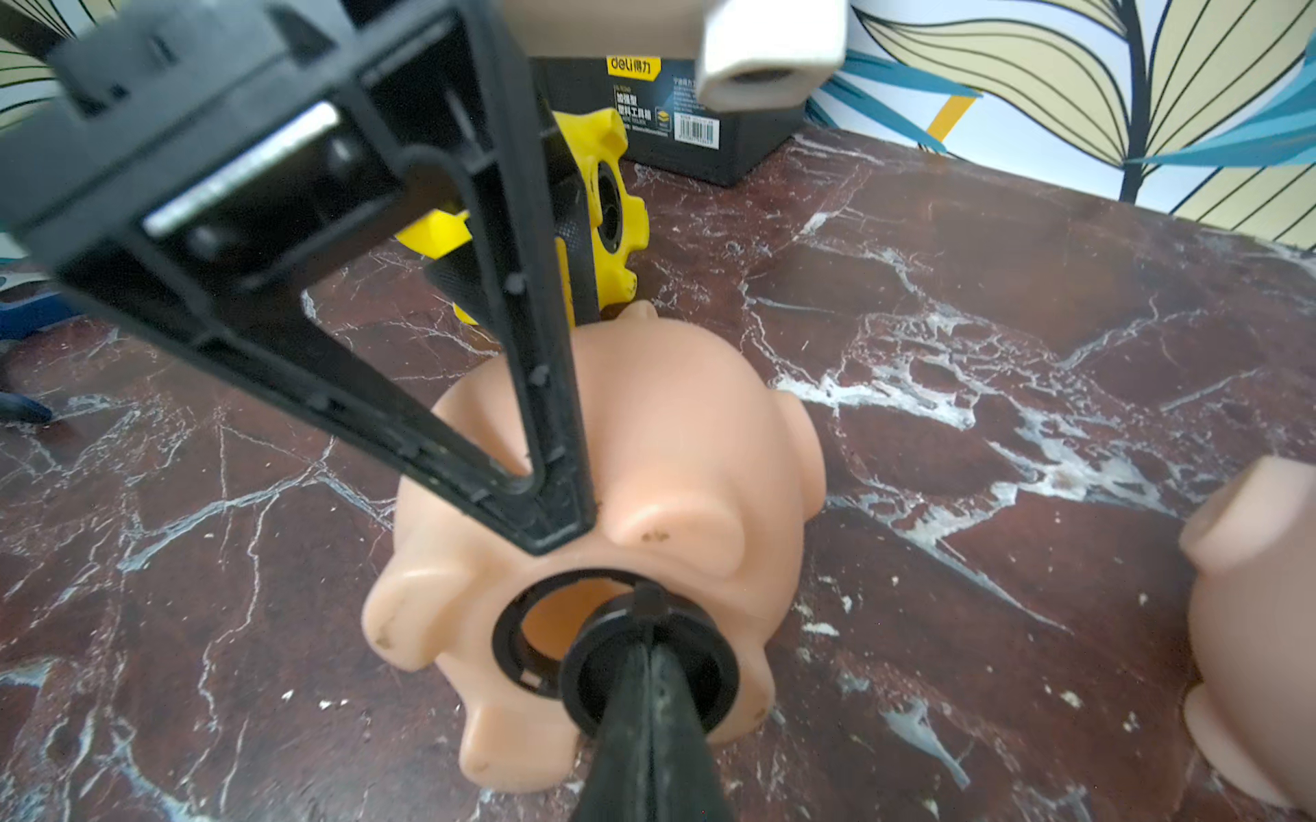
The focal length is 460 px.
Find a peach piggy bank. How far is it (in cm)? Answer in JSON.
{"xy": [706, 455], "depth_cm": 9.6}
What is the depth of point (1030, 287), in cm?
28.2
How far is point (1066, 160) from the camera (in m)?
0.375
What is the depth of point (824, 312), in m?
0.280
